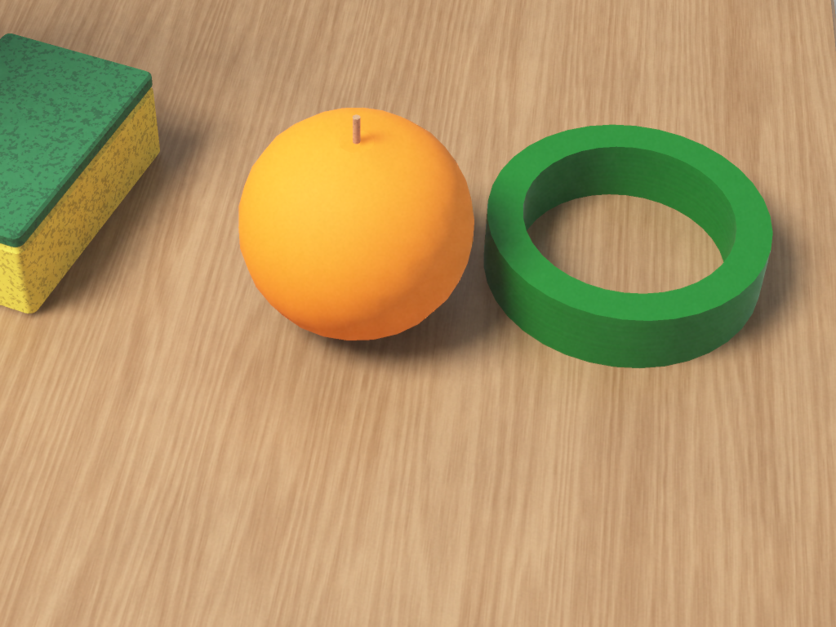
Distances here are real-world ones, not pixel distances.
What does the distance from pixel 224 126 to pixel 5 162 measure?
0.104 metres

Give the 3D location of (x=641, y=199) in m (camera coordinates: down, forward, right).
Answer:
(-0.043, 0.626, 0.085)

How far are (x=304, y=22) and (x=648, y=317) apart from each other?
0.230 meters

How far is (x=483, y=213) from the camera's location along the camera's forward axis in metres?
0.618

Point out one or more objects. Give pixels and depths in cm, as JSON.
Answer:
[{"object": "sponge", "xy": [64, 157], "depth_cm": 57.4}]

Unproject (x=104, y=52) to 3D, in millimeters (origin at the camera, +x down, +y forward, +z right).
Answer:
(-108, 679, -130)

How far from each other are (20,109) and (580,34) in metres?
0.241

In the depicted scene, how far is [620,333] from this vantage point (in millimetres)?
554

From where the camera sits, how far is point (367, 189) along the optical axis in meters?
0.522

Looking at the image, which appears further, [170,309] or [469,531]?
[170,309]

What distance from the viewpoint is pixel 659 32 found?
2.292ft

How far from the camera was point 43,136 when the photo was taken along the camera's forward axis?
58.2 centimetres

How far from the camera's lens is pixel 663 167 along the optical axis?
612mm

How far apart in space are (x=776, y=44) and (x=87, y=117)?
0.294 meters

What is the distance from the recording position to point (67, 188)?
0.570m

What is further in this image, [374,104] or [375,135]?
[374,104]

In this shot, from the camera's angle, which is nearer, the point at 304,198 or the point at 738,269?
the point at 304,198

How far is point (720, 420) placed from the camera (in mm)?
552
